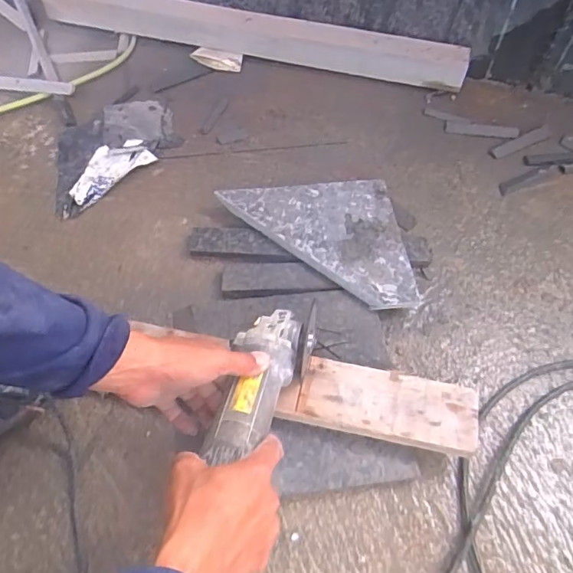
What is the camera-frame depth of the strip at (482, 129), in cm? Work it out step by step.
Edge pixels: (444, 126), (519, 134)
Physical size across the line of sight: about 14.1 cm
Size in the image = sqrt((519 - 444)^2 + (134 - 126)^2) = 75 px
Focal length: about 500 px
Depth = focal length * physical size / size in the image = 500 * 14.1 / 75 = 94.0 cm
